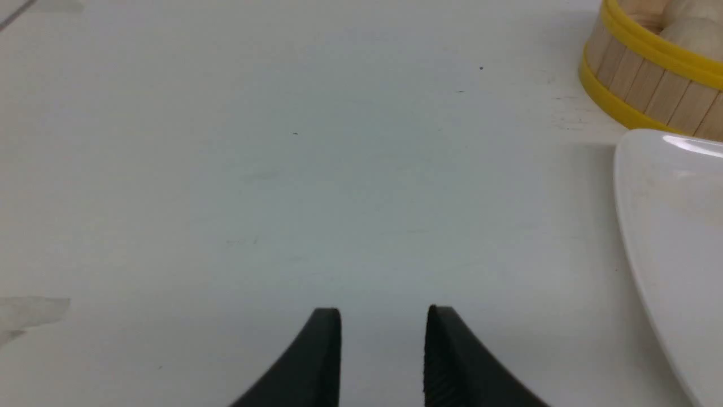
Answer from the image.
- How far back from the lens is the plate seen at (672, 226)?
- The depth is 30.5cm.
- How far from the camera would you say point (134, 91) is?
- About 38.5cm.
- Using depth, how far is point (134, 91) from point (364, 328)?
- 26.5cm or so.
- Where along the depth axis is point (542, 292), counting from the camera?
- Looks like 26.8cm.
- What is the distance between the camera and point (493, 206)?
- Around 31.5cm.
